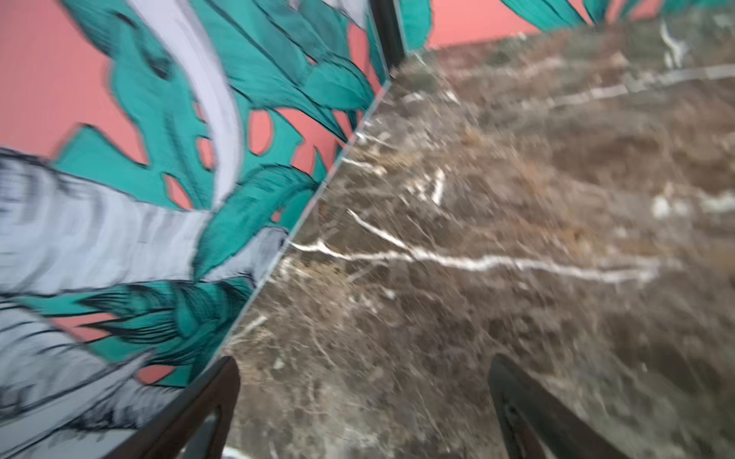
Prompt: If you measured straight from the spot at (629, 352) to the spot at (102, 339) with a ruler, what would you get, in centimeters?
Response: 36.4 cm

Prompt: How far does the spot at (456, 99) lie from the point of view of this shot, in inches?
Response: 12.2 in

